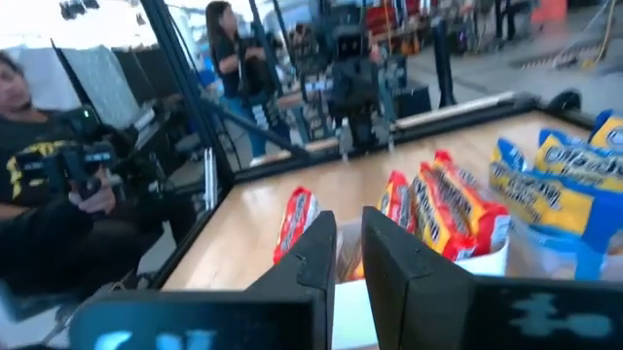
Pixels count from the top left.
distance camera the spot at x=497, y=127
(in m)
0.649 m.
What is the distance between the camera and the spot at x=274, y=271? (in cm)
6.6 cm.
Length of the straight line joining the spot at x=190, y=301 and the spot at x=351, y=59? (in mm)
560 mm.
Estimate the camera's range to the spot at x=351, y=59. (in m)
0.545 m.
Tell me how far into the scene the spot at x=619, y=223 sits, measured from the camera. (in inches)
8.5 in.
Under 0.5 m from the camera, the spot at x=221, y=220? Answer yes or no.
No.
